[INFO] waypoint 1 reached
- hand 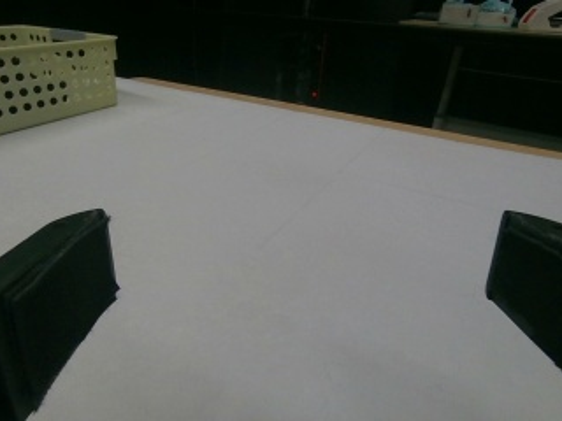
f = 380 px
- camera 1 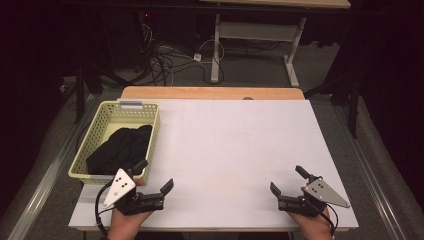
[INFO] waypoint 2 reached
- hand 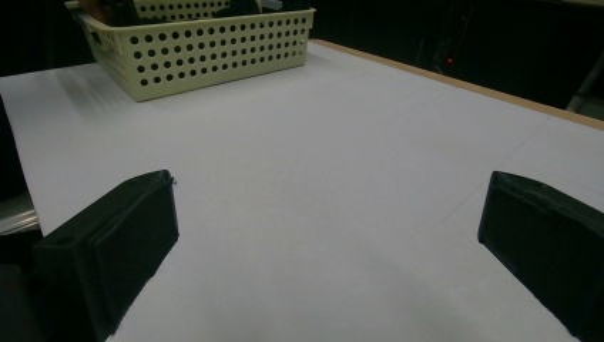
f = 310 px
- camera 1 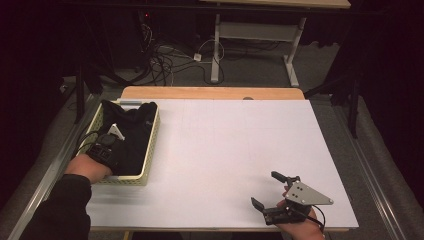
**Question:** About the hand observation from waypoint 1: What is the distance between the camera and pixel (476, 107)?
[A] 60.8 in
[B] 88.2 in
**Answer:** [A] 60.8 in

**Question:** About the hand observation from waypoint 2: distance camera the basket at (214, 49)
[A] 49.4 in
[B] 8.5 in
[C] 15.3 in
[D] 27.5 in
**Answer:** [C] 15.3 in

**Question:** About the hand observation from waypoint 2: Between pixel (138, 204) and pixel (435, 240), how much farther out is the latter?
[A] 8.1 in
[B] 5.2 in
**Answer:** [B] 5.2 in

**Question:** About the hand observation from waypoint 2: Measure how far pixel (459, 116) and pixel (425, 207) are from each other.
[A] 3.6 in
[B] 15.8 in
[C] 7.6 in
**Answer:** [C] 7.6 in

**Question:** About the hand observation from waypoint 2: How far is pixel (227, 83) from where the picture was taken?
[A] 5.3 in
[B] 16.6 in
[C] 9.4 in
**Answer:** [B] 16.6 in

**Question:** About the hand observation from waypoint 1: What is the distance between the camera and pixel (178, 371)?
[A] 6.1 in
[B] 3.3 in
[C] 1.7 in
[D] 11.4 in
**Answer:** [A] 6.1 in

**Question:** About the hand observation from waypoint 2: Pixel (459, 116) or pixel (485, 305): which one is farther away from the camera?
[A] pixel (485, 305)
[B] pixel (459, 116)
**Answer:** [B] pixel (459, 116)

